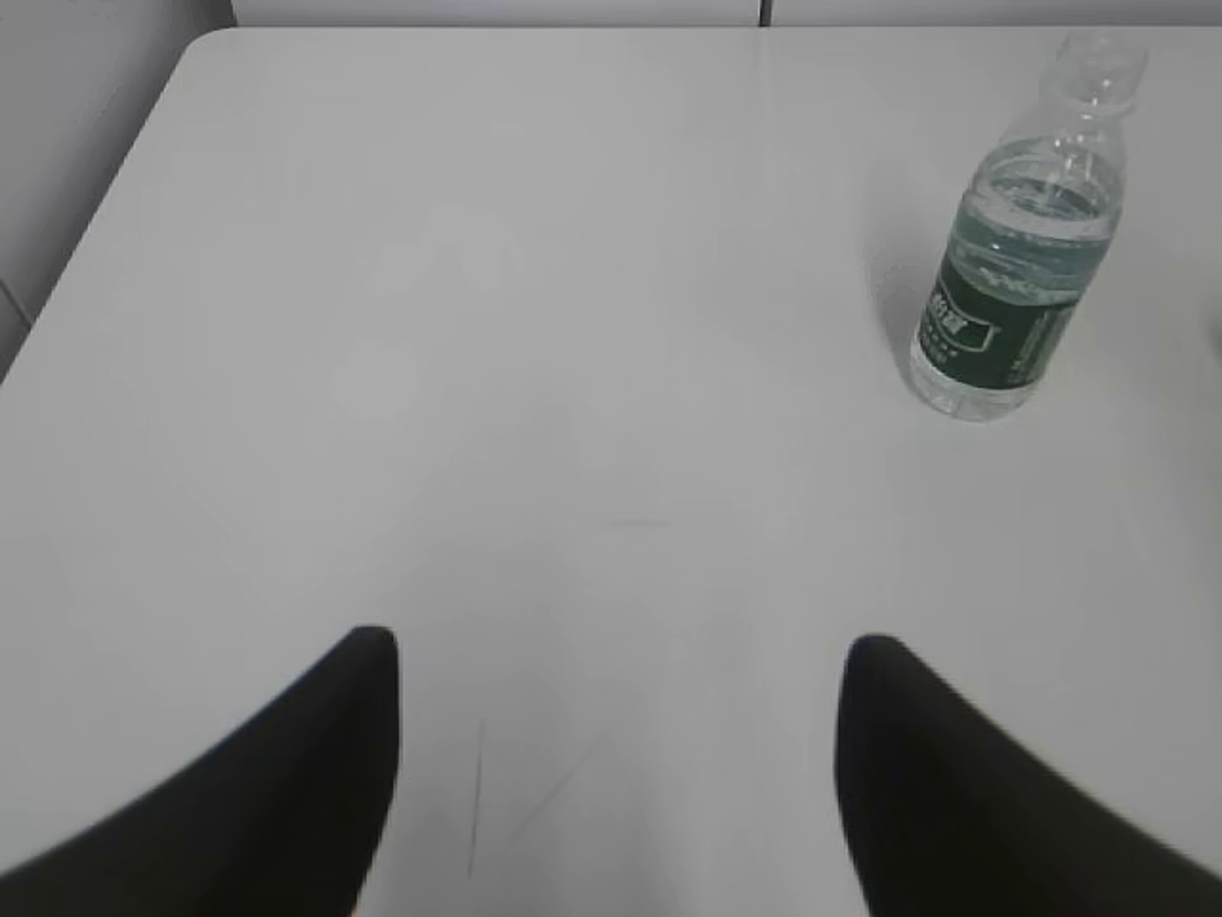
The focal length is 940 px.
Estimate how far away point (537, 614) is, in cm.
37.7
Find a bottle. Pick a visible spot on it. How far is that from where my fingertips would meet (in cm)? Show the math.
Where the fingertips would meet: at (632, 704), depth ≈ 12.0 cm
Bottle: at (1014, 256), depth ≈ 37.5 cm
Ahead = object depth - fingertip depth = 37.5 - 12.0 = 25.5 cm
Right of the fingertips ≈ 15.7 cm
Down from the fingertips ≈ -10.3 cm
Distance = √(ahead² + right² + down²) = √(25.5² + 15.7² + (-10.3)²) = 31.7 cm
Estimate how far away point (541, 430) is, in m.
0.438
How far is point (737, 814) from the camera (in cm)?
32.7
